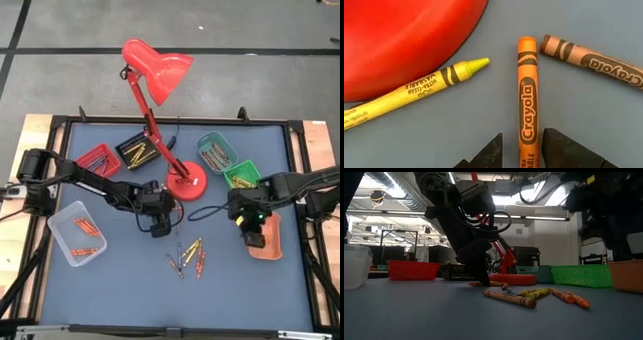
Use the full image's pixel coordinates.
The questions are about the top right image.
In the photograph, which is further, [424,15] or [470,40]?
[470,40]

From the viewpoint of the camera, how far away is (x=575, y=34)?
107 millimetres

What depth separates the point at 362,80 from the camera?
9.1 centimetres

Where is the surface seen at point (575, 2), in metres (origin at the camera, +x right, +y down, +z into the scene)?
(0.037, -0.036, 0.110)

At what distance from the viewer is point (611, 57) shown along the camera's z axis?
0.10m

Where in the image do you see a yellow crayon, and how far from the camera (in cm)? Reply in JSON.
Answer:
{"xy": [393, 100], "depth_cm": 10.2}

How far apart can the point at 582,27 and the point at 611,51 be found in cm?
1.6

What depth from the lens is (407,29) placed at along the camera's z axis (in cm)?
8.8

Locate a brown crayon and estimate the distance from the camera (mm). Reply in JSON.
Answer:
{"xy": [633, 76], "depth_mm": 96}

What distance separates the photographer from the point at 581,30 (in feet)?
0.35

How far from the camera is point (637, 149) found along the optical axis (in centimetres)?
9.4

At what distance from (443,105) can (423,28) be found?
0.03 meters

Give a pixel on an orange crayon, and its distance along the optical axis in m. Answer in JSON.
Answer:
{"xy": [527, 102], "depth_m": 0.095}

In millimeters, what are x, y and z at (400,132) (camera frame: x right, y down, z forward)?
(-40, 21, 104)

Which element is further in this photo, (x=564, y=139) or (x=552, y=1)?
(x=552, y=1)

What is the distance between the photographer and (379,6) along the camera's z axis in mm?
90

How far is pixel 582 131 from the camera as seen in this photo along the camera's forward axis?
0.321ft

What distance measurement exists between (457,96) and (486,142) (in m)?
0.02

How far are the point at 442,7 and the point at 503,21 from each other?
3.1 cm
